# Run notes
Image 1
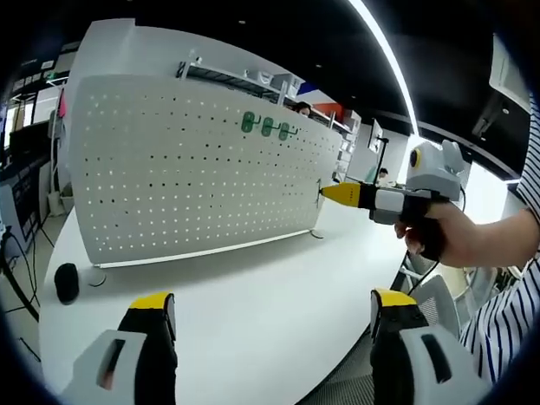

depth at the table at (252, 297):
13 in
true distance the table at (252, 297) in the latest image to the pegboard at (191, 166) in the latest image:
11 in
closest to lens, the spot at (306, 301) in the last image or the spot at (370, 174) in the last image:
the spot at (306, 301) in the last image
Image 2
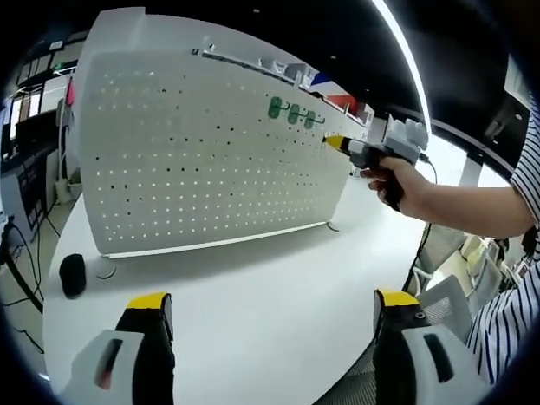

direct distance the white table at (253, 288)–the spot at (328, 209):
16 in
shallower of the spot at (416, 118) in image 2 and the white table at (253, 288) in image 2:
the white table at (253, 288) in image 2
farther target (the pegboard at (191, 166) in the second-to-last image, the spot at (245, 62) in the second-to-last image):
the spot at (245, 62) in the second-to-last image
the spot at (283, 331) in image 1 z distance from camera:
11 in
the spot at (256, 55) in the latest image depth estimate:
90 in
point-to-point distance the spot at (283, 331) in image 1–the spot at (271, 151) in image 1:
15 in
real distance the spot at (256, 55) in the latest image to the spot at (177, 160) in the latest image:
121 in
